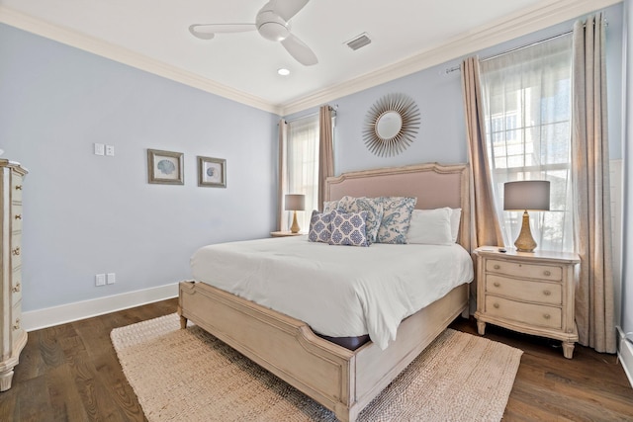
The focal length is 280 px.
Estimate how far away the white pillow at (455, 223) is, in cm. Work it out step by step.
Edges: (457, 208), (453, 243)
Actual size ≈ 34.8 cm
Size in pixels = sqrt((457 - 453)^2 + (243 - 208)^2) = 35 px
Depth = focal length * actual size / size in pixels = 280 * 34.8 / 35 = 278.4 cm
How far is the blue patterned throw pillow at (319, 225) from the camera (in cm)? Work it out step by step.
Edges: (323, 212), (318, 242)
Actual size ≈ 31.2 cm
Size in pixels = sqrt((323 - 318)^2 + (242 - 212)^2) = 30 px
Depth = focal length * actual size / size in pixels = 280 * 31.2 / 30 = 291.2 cm
